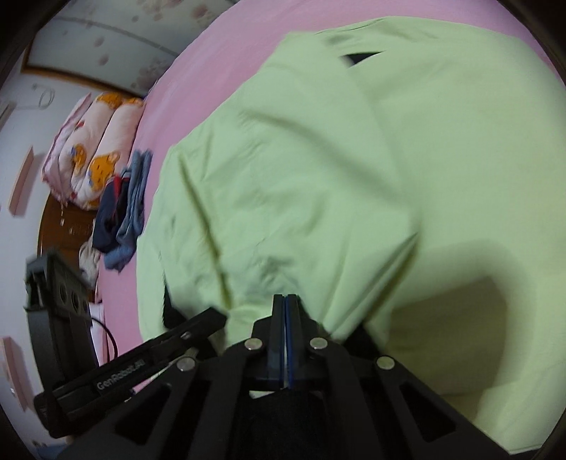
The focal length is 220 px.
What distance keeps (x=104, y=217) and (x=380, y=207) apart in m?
0.583

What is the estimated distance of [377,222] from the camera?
9.6cm

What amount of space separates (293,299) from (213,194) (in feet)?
0.390

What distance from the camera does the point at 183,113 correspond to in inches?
14.46

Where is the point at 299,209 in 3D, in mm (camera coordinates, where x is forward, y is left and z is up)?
(123, -8, 19)

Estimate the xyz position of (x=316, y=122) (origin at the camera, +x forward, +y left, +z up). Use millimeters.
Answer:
(118, -19, 75)

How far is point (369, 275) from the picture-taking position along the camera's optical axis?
92mm

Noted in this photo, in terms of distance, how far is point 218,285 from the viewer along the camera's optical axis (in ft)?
0.517

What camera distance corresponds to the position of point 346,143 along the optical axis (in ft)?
0.356

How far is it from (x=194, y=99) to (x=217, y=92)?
0.376 feet

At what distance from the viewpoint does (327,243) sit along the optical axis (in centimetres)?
11.0

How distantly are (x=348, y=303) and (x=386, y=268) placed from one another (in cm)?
2.4

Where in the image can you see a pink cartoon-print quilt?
(92, 149)

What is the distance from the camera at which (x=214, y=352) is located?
15.9 centimetres

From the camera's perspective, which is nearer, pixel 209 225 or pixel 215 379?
pixel 215 379

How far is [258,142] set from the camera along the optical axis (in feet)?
0.487

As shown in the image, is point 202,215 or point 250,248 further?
point 202,215

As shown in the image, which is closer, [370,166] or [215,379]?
[215,379]
